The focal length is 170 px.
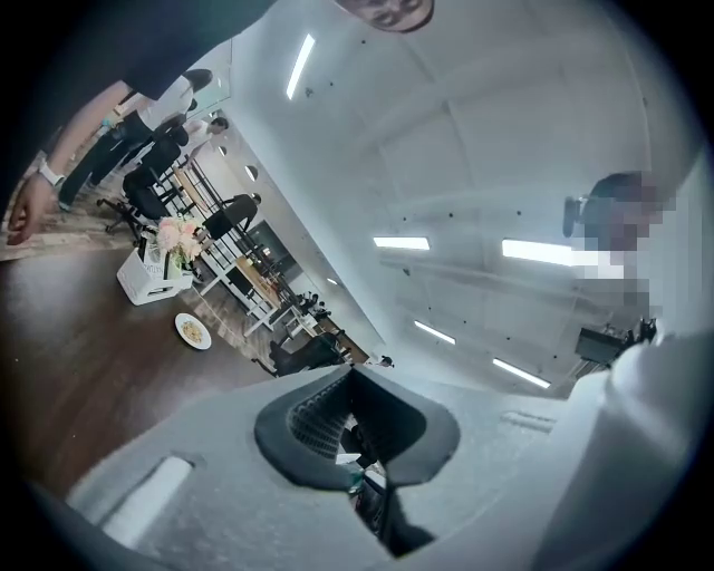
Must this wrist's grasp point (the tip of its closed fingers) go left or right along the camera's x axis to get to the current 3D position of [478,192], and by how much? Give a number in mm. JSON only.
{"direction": "right", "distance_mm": 1780}

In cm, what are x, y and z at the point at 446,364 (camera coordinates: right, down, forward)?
(260.8, 224.5, 403.7)

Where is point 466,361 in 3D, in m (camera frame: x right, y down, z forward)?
(3.070, 2.119, 3.768)

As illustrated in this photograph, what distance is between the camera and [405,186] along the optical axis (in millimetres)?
2769

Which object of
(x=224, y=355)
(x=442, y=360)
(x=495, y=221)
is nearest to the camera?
(x=224, y=355)

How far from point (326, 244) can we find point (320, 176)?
1632mm

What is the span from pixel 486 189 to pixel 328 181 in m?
3.244

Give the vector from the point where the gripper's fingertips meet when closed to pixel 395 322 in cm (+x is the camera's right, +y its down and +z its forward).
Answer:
(145.3, 129.9, 541.7)

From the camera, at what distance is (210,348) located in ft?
1.625

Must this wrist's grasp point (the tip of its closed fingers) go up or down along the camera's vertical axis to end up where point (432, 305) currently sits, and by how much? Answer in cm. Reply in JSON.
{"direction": "down", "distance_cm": 51.7}

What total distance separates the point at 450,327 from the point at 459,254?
2.183 meters

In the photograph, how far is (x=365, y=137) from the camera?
258.8cm

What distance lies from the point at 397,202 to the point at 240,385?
3.545 metres

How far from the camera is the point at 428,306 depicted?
4.243 m

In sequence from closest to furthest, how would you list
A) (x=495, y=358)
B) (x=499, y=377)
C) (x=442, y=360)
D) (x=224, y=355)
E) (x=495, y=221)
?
(x=224, y=355) → (x=495, y=221) → (x=495, y=358) → (x=499, y=377) → (x=442, y=360)

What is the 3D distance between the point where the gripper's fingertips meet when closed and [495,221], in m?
2.913

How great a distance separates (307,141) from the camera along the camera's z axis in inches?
123.78

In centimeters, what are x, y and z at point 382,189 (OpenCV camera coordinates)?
(61.0, -193.6, 316.7)

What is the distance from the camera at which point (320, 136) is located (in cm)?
307.7

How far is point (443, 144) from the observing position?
71.79 inches

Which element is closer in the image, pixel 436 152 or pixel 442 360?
pixel 436 152

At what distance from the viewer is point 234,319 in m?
2.460

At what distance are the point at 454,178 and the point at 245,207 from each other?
142.91 inches

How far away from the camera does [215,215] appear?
247.5 cm

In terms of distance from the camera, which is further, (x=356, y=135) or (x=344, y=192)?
(x=344, y=192)

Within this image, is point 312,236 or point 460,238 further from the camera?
point 312,236

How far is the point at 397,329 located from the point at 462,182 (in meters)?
4.779
